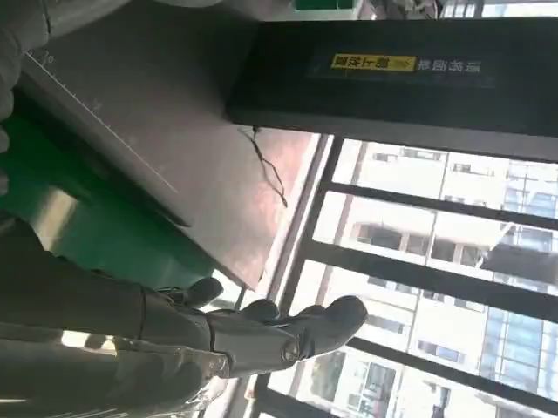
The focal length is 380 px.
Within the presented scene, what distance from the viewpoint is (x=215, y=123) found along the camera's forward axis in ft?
1.502

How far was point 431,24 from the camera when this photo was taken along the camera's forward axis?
0.426m

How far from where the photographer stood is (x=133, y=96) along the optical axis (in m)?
0.328

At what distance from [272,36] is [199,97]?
0.488 feet

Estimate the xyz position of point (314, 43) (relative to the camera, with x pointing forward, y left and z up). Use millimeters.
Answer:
(466, -43, 204)

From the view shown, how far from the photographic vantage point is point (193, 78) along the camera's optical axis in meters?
0.404

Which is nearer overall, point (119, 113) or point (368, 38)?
point (119, 113)

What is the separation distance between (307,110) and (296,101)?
20 millimetres

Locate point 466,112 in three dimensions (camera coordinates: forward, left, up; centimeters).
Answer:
(37.1, -18.1, 9.4)

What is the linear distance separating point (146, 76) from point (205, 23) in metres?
0.112

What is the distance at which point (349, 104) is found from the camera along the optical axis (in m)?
0.416

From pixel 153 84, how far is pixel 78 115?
8.7 cm

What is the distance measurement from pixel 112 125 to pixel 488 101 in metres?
0.349

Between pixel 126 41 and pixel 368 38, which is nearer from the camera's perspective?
pixel 126 41

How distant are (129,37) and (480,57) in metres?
0.340

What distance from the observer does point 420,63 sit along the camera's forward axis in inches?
16.10

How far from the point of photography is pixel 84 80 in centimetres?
28.0

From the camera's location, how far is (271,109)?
44.7 cm

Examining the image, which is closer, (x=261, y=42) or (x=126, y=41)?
(x=126, y=41)

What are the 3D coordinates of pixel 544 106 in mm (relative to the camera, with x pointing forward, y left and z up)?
(351, -242, 94)

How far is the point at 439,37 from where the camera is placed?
41.5 cm
